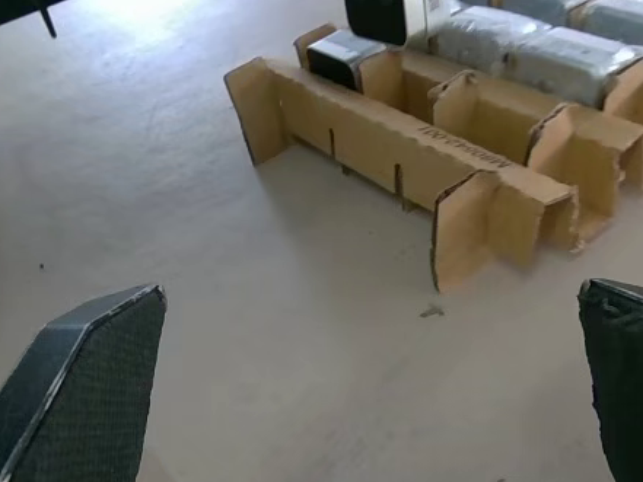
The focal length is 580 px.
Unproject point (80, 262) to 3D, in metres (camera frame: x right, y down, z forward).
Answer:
(-0.114, 0.010, 0.271)

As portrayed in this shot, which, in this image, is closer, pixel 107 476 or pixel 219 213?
pixel 107 476

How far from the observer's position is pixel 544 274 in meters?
0.22

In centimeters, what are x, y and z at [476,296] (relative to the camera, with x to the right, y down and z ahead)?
(5.8, 2.1, 21.6)

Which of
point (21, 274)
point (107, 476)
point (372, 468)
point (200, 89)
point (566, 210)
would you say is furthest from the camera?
point (200, 89)

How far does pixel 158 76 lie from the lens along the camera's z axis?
1.347ft

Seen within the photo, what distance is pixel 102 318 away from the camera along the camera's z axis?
78 millimetres

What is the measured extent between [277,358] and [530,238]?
10.0cm

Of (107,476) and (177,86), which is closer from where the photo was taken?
(107,476)

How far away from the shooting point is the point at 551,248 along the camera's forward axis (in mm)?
227

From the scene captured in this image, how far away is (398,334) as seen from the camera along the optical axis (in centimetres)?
20.9

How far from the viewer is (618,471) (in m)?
0.09

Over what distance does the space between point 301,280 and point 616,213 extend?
0.13 m

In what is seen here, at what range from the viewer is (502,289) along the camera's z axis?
21.6cm

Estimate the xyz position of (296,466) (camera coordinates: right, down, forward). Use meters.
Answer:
(-0.008, 0.070, 0.177)

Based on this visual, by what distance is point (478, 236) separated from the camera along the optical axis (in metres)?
0.22

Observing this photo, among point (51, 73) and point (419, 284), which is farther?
point (51, 73)

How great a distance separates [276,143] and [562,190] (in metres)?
0.16

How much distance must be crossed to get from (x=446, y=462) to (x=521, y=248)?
0.272ft

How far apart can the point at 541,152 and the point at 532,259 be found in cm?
4.1

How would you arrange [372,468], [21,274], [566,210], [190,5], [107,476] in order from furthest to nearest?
[190,5]
[21,274]
[566,210]
[372,468]
[107,476]

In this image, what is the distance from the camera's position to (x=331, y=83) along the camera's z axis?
277 mm

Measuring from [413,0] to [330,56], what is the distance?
0.180 ft
